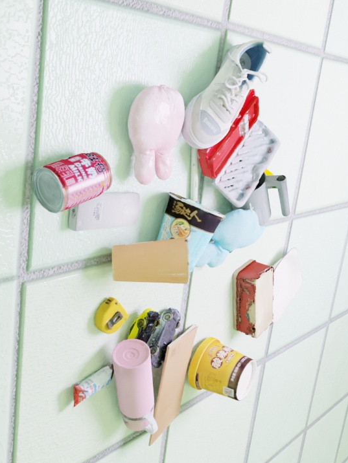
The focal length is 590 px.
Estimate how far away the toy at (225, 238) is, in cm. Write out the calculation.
Edge pixels: (195, 266), (260, 224)
True span parallel to the image plane ≈ 15.5 cm
Span in pixels = √((260 − 195)² + (266 − 224)²) = 77 px
Depth = focal length × true span ÷ span in pixels = 590 × 15.5 ÷ 77 = 118.8 cm
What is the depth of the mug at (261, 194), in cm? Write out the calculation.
Edge pixels: (286, 178), (258, 218)
True span parallel to the image plane ≈ 10.0 cm
Span in pixels = √((286 − 258)² + (218 − 178)²) = 49 px
Depth = focal length × true span ÷ span in pixels = 590 × 10.0 ÷ 49 = 120.4 cm
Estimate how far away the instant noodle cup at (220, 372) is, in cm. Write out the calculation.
Edge pixels: (191, 358), (252, 379)
True span parallel to the image plane ≈ 14.0 cm
Span in pixels = √((252 − 191)² + (379 − 358)²) = 65 px
Depth = focal length × true span ÷ span in pixels = 590 × 14.0 ÷ 65 = 127.1 cm
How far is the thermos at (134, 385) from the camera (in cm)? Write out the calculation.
Edge pixels: (129, 339), (139, 431)
True span parallel to the image plane ≈ 16.7 cm
Span in pixels = √((139 − 129)² + (431 − 339)²) = 93 px
Depth = focal length × true span ÷ span in pixels = 590 × 16.7 ÷ 93 = 105.9 cm
